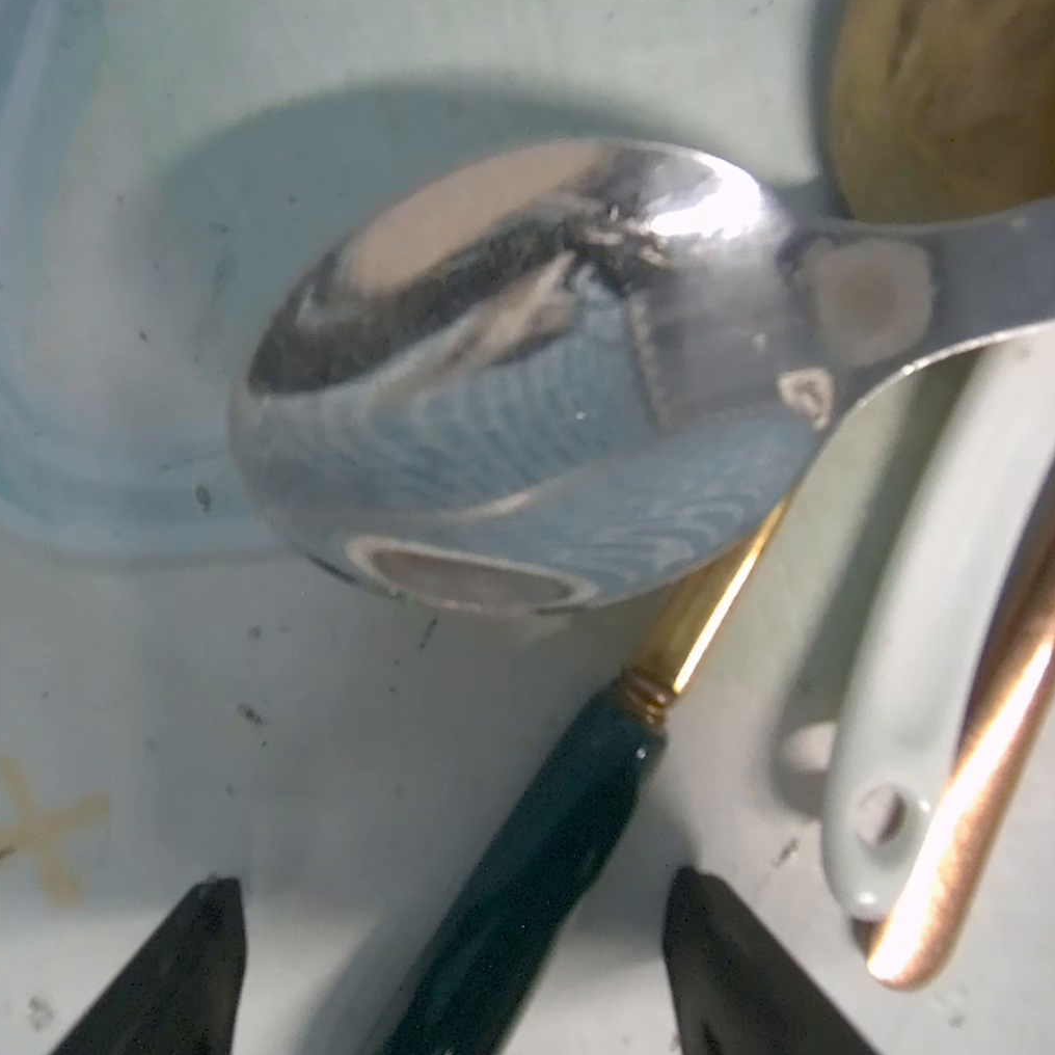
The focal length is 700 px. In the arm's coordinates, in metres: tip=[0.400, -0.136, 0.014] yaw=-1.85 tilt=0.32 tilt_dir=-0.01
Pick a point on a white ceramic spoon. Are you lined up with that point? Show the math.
White ceramic spoon: pixel (919, 603)
Where the gripper would land: (459, 867)
Offset right in the picture ≈ 0.054 m
Offset up in the picture ≈ 0.038 m
Picture right, in the arm's axes = (cos(yaw), sin(yaw)) = (cos(-1.85), sin(-1.85)) = (-0.276, -0.961)
Picture up, in the arm's axes = (-sin(yaw), cos(yaw)) = (0.961, -0.276)
Move = offset right × picture right + offset up × picture up = 0.054 × (-0.276, -0.961) + 0.038 × (0.961, -0.276) = (0.022, -0.062) m
Goal = tip + move = (0.400, -0.136) + (0.022, -0.062) = (0.422, -0.198) m
Distance to move = √(0.022² + (-0.062)²) = 0.066 m
Lined up (within 0.02 m)? 0.066 ≥ 0.02, so no
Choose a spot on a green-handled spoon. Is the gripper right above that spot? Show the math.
Green-handled spoon: pixel (578, 789)
Where the gripper would land: (459, 867)
Offset right in the picture ≈ 0.016 m
Offset up in the picture ≈ 0.013 m
Picture right, in the arm's axes = (cos(yaw), sin(yaw)) = (cos(-1.85), sin(-1.85)) = (-0.276, -0.961)
Picture up, in the arm's axes = (-sin(yaw), cos(yaw)) = (0.961, -0.276)
Move = offset right × picture right + offset up × picture up = 0.016 × (-0.276, -0.961) + 0.013 × (0.961, -0.276) = (0.008, -0.019) m
Goal = tip + move = (0.400, -0.136) + (0.008, -0.019) = (0.408, -0.155) m
Distance to move = √(0.008² + (-0.019)²) = 0.021 m
Lined up (within 0.02 m)? 0.021 ≥ 0.02, so no
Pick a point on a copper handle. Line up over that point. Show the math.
Copper handle: pixel (1040, 637)
Where the gripper would land: (459, 867)
Offset right in the picture ≈ 0.068 m
Offset up in the picture ≈ 0.035 m
Picture right, in the arm's axes = (cos(yaw), sin(yaw)) = (cos(-1.85), sin(-1.85)) = (-0.276, -0.961)
Picture up, in the arm's axes = (-sin(yaw), cos(yaw)) = (0.961, -0.276)
Move = offset right × picture right + offset up × picture up = 0.068 × (-0.276, -0.961) + 0.035 × (0.961, -0.276) = (0.015, -0.075) m
Goal = tip + move = (0.400, -0.136) + (0.015, -0.075) = (0.415, -0.211) m
Distance to move = √(0.015² + (-0.075)²) = 0.076 m
Lined up before moving (within 0.02 m)? 0.076 ≥ 0.02, so no
